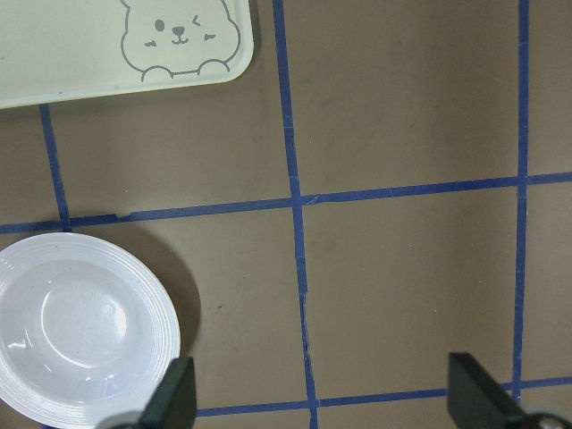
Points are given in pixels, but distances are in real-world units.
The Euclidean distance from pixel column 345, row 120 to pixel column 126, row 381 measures 14.5 in.
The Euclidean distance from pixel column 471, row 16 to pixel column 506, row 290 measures 11.4 in.
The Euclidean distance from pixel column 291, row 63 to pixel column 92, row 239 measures 10.3 in.
